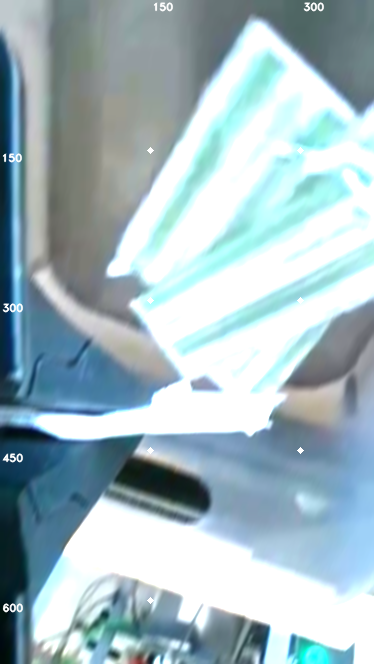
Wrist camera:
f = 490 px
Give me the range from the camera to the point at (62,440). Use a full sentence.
The scene depth at the point at (62,440) is 7.6cm.

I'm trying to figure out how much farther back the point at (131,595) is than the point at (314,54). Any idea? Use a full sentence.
How much farther the point at (131,595) is than the point at (314,54) from the camera: 163.5cm.

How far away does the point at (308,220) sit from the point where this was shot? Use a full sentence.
The distance between the lens and the point at (308,220) is 13.7cm.

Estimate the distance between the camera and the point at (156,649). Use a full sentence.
The depth of the point at (156,649) is 183.6cm.

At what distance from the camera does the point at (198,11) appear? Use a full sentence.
The point at (198,11) lies at roughly 12.8cm from the camera.

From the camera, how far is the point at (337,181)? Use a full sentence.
In this image, the depth of the point at (337,181) is roughly 12.9cm.

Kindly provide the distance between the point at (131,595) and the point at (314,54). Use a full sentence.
The point at (131,595) and the point at (314,54) sit about 195.7cm from each other.

